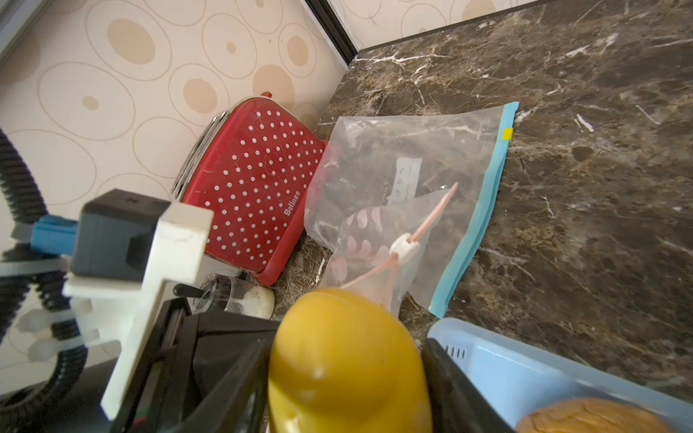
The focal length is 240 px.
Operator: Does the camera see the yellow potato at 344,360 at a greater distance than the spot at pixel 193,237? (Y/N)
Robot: N
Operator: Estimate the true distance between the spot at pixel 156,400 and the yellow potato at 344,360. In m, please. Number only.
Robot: 0.105
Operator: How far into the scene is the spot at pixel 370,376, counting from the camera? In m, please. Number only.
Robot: 0.069
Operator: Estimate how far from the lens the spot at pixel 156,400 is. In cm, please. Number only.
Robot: 11.1
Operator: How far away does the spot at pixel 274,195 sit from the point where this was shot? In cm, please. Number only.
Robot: 39.2
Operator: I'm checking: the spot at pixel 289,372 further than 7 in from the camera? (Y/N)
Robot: N
